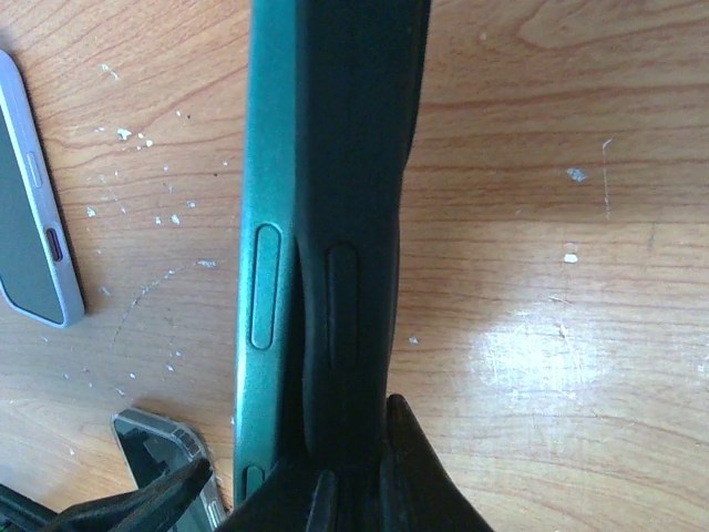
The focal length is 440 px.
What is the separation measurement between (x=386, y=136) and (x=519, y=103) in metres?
0.085

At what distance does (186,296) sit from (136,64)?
10.2cm

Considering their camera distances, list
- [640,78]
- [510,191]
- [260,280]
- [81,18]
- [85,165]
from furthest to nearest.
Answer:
[85,165], [81,18], [510,191], [640,78], [260,280]

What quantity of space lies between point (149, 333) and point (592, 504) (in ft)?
0.712

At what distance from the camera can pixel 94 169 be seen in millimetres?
209

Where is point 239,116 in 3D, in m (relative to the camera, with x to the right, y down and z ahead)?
(-0.041, -0.053, 0.157)

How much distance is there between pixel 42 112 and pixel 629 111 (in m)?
0.251

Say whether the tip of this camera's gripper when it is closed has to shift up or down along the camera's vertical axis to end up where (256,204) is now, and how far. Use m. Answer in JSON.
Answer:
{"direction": "up", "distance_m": 0.040}

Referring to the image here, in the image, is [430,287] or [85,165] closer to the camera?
[430,287]

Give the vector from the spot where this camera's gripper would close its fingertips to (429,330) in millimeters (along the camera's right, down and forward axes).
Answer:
(24, -10, 54)

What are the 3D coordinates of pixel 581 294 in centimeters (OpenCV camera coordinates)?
(6.4, 0.9, 12.2)

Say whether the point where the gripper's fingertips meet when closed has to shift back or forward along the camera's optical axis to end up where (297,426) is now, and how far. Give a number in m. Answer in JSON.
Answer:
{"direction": "back", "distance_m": 0.031}

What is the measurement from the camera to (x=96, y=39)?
0.585 feet

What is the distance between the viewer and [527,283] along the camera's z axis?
0.128 meters

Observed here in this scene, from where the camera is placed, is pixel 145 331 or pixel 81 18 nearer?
pixel 81 18

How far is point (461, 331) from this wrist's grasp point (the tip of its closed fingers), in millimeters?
60

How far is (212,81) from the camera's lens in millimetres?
158

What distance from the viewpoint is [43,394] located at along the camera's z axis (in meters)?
0.340

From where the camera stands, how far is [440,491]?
5.8 centimetres

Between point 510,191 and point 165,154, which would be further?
point 165,154

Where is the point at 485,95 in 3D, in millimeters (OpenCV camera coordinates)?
(35, -45, 116)

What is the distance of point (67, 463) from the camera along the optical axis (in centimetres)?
36.8

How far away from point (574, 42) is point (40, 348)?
1.210ft

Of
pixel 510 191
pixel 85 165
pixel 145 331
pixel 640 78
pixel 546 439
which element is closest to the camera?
pixel 640 78

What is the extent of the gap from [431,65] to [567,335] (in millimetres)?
87

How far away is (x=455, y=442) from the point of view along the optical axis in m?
0.161

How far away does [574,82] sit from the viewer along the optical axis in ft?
0.347
